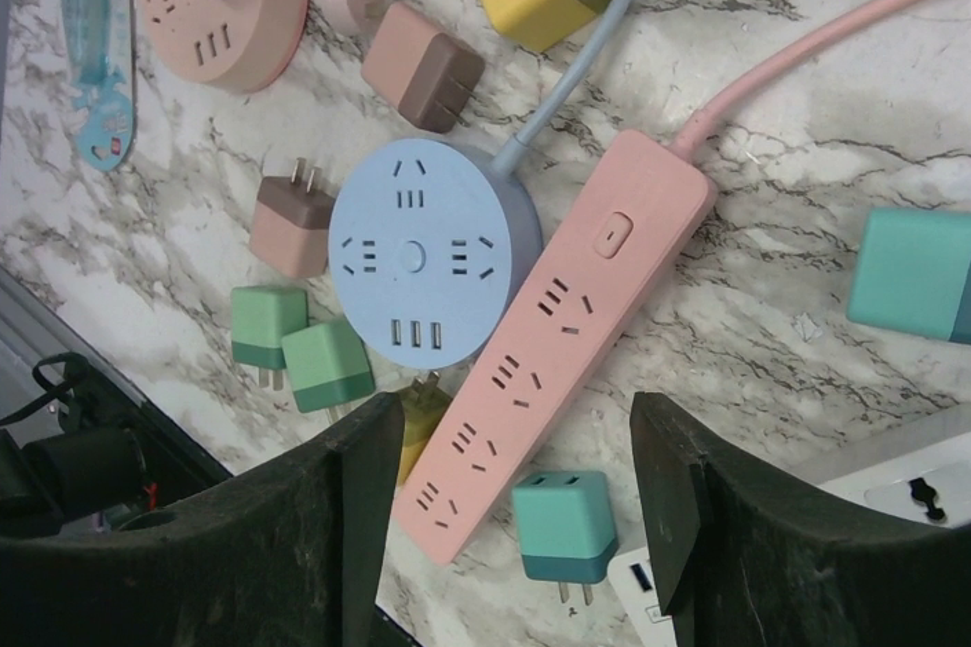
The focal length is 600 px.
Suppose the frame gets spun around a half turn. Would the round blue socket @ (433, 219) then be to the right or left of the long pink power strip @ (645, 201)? right
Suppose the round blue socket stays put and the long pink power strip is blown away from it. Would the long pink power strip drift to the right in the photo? yes
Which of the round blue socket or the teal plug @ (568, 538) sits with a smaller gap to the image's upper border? the round blue socket
